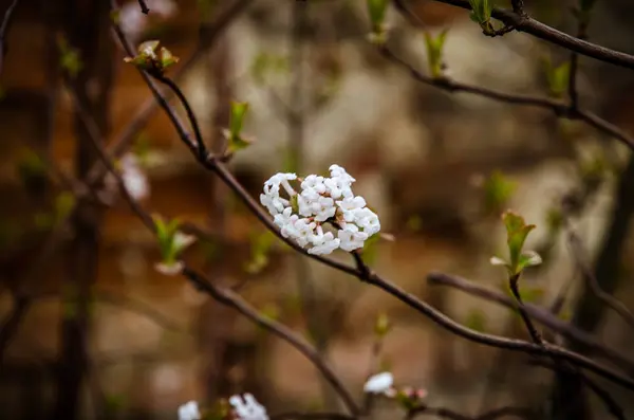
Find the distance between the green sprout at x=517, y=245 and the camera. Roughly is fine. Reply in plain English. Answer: That's 49 cm.
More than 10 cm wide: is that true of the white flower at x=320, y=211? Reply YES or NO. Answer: NO
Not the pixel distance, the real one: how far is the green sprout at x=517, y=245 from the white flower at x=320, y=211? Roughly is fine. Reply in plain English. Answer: It's about 10 cm.
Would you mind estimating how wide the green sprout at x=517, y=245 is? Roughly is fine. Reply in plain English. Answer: Around 2 cm across.
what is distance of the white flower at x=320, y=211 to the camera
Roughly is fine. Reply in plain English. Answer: I'd say 47 cm.
